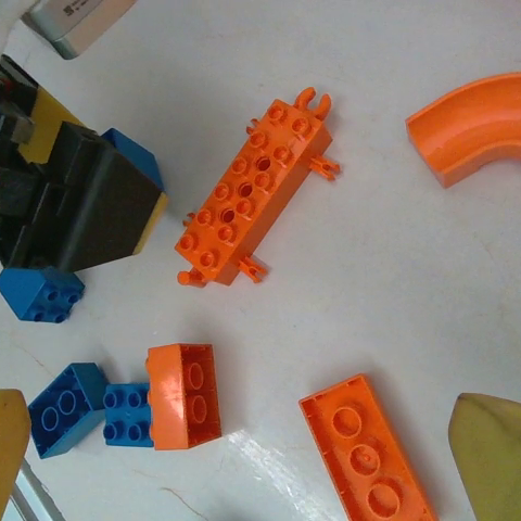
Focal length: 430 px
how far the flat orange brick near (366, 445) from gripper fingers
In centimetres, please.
10.7 cm.
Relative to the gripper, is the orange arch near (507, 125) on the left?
No.
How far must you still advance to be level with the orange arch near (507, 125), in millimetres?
113 mm.
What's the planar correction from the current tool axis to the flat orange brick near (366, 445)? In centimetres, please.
Right: 5.3 cm / down: 7.6 cm.
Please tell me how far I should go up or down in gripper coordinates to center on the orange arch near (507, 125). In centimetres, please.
Up: 4.4 cm.
